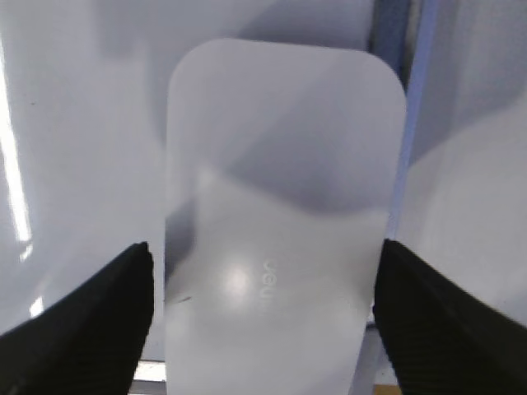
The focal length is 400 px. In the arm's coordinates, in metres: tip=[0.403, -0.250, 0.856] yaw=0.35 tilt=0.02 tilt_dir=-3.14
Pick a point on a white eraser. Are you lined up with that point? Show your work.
White eraser: at (280, 206)
Spot straight below the gripper: (261, 267)
Error right in the image ≈ 0.004 m
Error up in the image ≈ 0.021 m
Image right, in the arm's axes = (cos(yaw), sin(yaw)) = (cos(0.35), sin(0.35)) = (0.939, 0.343)
Image up, in the arm's axes = (-sin(yaw), cos(yaw)) = (-0.343, 0.939)
Move = error right × image right + error up × image up = 0.004 × (0.939, 0.343) + 0.021 × (-0.343, 0.939) = (-0.003, 0.021) m
Target = tip + move = (0.403, -0.250) + (-0.003, 0.021) = (0.400, -0.229) m
Distance to move = √((-0.003)² + 0.021²) = 0.021 m
Lined up (within 0.02 m)? 0.021 ≥ 0.02, so no
